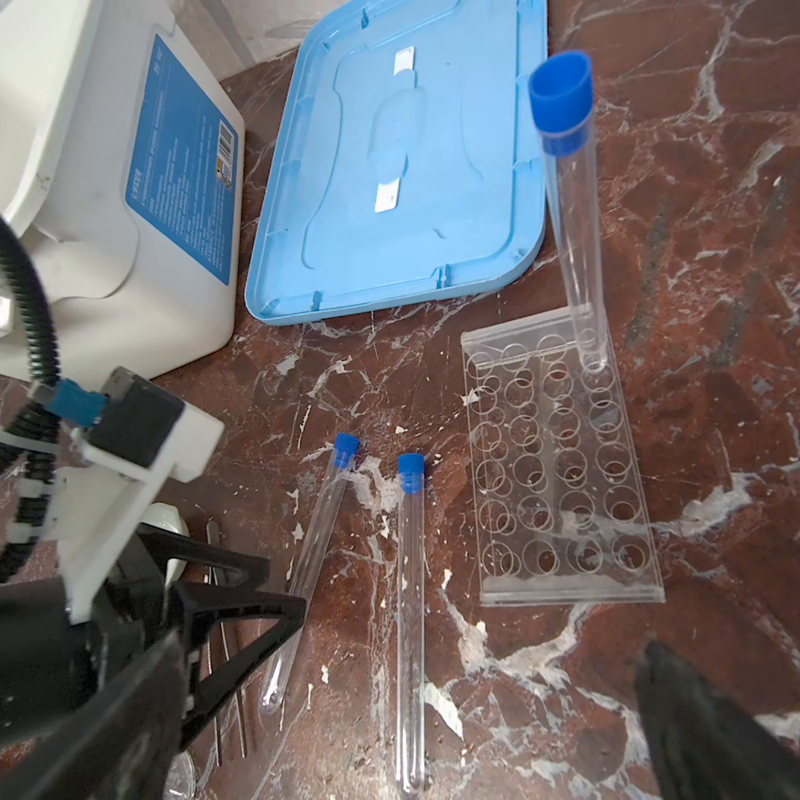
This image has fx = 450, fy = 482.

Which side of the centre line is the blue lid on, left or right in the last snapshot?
right
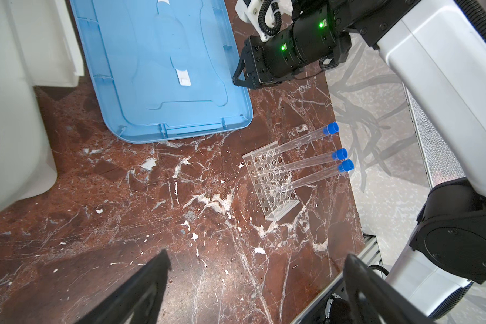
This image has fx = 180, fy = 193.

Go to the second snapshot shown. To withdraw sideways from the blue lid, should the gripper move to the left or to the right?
right
